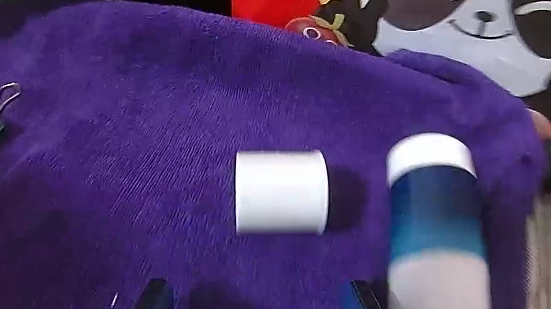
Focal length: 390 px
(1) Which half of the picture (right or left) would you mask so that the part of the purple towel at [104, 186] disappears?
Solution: left
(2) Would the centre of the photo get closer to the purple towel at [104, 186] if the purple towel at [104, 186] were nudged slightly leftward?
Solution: no
